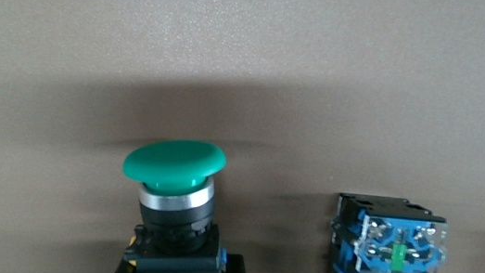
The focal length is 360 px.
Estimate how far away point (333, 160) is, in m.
0.16
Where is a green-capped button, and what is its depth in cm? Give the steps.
Pixel: (172, 167)
Endpoints: (123, 171), (224, 164)
Apparent span = sqrt((224 - 123)**2 + (171 - 164)**2) = 101 px
Real span ~ 3.7 cm
Depth = focal length * real span / apparent span = 360 * 3.7 / 101 = 13.2 cm
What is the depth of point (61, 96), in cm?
15.7
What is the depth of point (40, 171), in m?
0.17
